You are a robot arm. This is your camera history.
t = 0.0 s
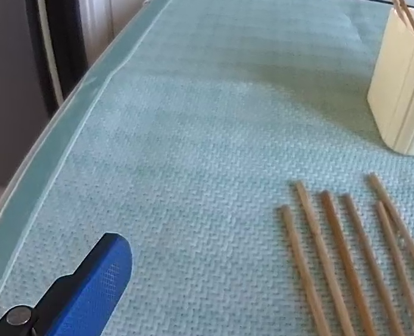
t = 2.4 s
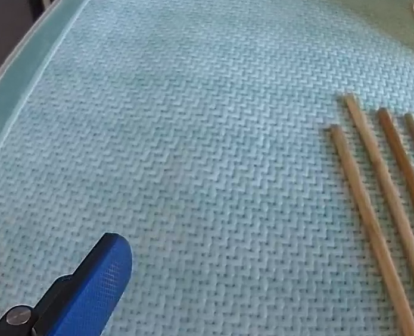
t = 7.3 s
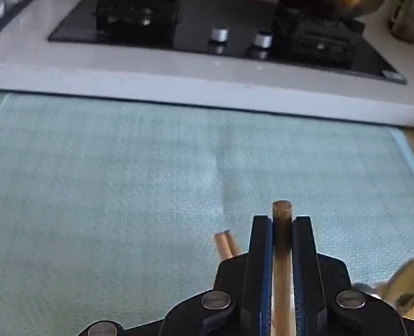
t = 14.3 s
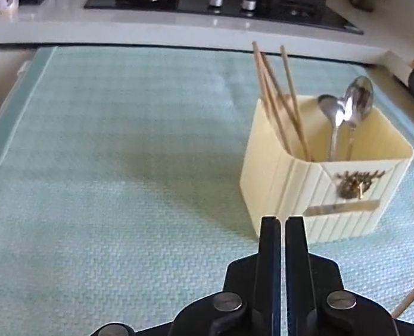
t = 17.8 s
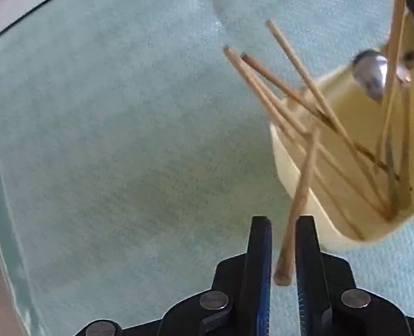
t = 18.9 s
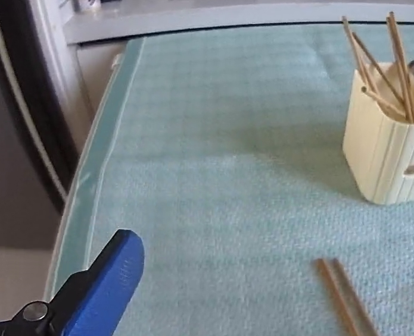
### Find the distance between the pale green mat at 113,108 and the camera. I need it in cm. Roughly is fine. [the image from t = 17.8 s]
44 centimetres

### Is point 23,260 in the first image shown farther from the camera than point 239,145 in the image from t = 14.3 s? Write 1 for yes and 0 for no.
0

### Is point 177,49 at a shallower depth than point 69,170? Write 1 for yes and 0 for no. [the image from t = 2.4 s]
0

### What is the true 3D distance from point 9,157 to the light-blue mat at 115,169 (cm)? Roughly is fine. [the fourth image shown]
15 centimetres

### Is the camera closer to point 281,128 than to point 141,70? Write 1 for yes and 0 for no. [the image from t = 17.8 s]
1

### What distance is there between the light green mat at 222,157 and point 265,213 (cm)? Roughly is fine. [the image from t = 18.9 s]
11 centimetres

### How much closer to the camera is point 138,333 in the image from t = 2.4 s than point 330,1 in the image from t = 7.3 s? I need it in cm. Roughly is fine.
52 centimetres

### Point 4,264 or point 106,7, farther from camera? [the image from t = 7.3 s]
Point 106,7

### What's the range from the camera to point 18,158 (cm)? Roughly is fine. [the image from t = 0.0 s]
115 centimetres

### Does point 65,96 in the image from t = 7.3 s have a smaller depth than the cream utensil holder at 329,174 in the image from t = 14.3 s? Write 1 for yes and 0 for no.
0

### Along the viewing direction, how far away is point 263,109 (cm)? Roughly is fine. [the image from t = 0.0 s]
40 centimetres

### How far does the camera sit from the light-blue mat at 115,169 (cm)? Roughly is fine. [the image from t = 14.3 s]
47 centimetres

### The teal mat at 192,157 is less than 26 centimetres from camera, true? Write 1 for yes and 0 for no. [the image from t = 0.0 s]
0

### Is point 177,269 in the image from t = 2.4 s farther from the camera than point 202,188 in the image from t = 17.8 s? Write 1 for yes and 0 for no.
0

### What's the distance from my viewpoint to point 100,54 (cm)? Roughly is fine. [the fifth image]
47 centimetres

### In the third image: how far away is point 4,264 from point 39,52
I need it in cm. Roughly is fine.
38 centimetres

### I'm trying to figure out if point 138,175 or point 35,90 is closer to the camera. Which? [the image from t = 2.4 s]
Point 138,175

